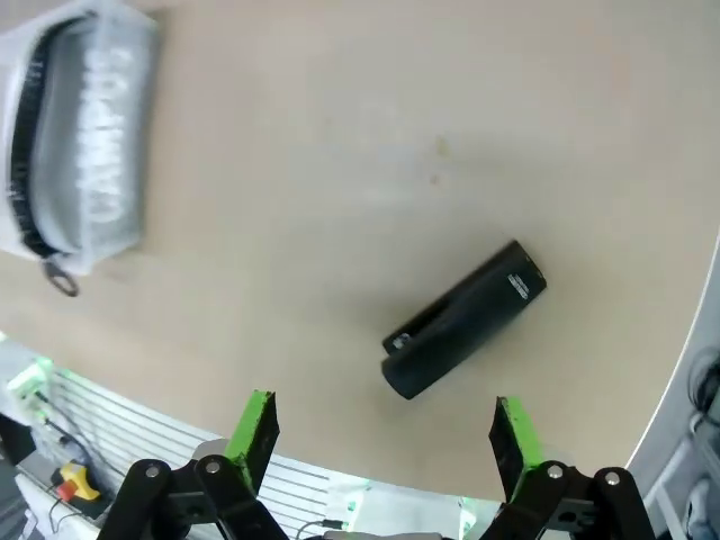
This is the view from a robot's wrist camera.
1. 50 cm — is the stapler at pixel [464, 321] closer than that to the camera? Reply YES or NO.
YES
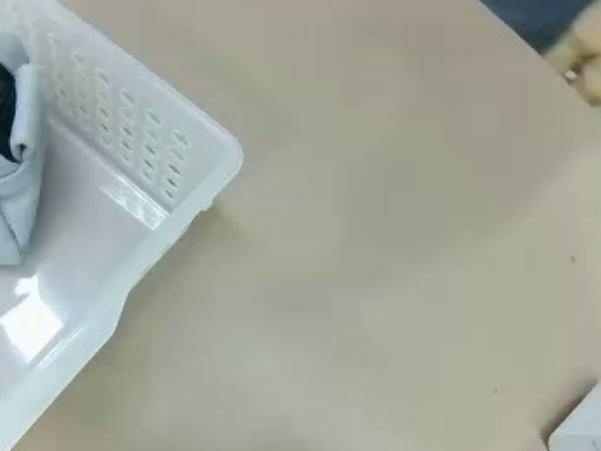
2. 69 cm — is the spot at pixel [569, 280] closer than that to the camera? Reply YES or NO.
YES
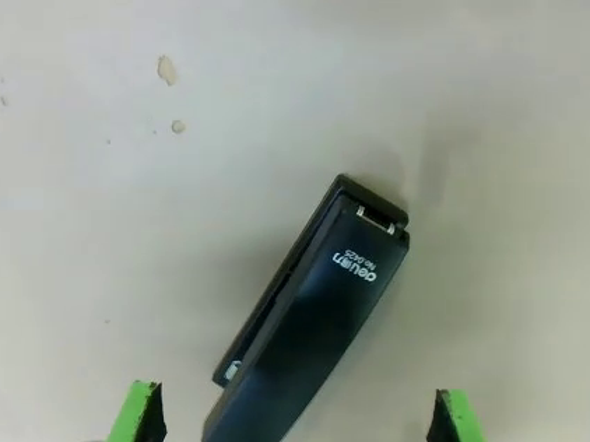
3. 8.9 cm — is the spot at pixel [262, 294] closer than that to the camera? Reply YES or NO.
NO
